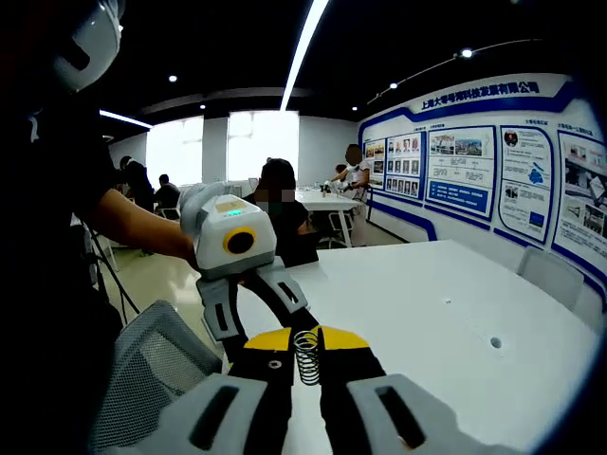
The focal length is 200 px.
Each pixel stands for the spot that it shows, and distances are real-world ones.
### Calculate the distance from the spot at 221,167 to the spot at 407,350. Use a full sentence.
The distance of the spot at 221,167 from the spot at 407,350 is about 189.7 in.

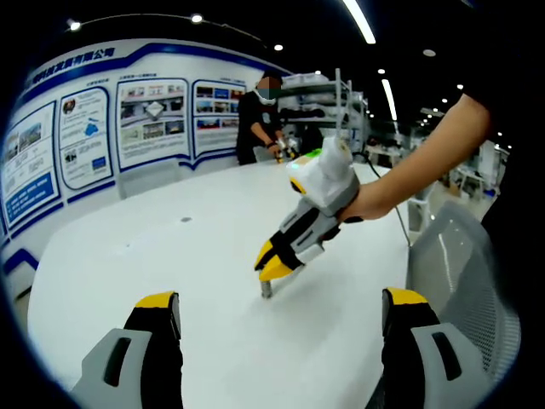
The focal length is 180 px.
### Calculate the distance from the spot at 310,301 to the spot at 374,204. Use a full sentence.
The distance of the spot at 310,301 from the spot at 374,204 is about 6.9 in.

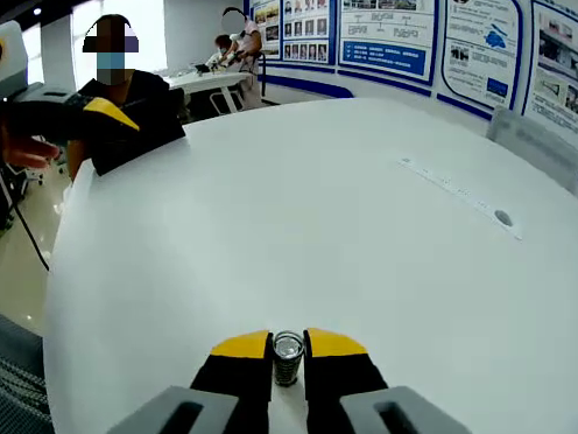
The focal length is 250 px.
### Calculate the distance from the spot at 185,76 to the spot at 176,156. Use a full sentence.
The distance of the spot at 185,76 from the spot at 176,156 is about 104.5 in.

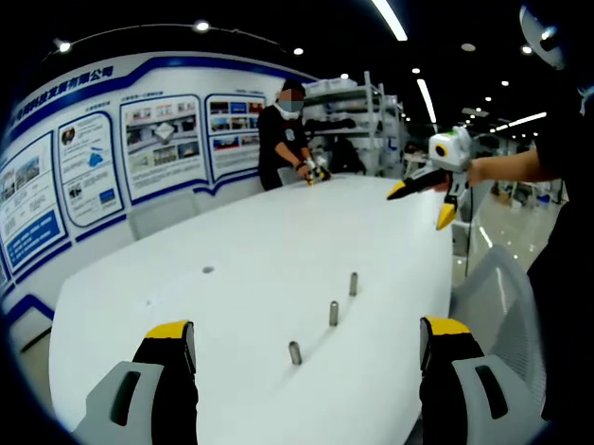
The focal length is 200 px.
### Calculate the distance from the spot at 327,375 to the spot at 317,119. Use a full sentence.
The distance of the spot at 327,375 from the spot at 317,119 is about 113.0 in.

